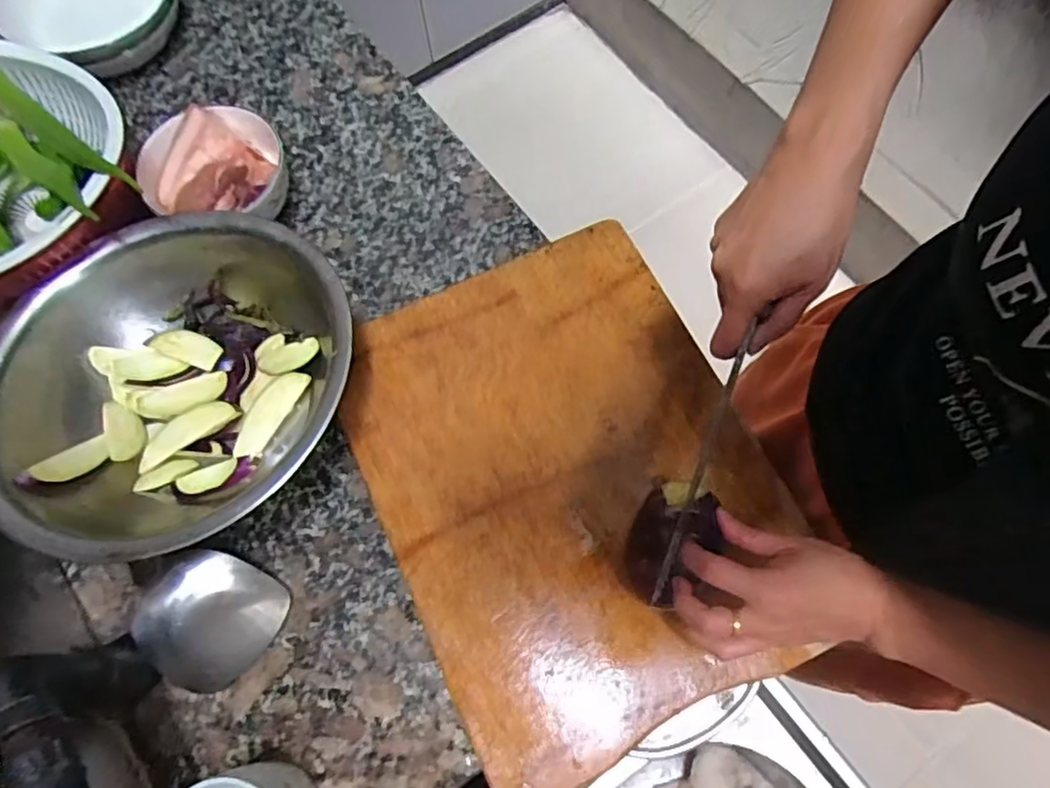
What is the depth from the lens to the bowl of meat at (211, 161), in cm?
56.3
